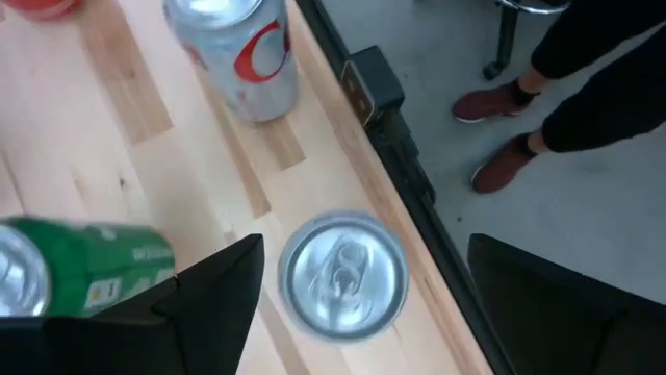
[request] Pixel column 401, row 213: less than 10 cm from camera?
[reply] no
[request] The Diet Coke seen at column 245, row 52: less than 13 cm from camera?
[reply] no
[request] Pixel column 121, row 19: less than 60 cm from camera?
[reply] yes
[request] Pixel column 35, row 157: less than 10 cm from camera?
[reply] no
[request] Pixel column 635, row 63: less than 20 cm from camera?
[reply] no
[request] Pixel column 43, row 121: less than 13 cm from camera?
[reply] no
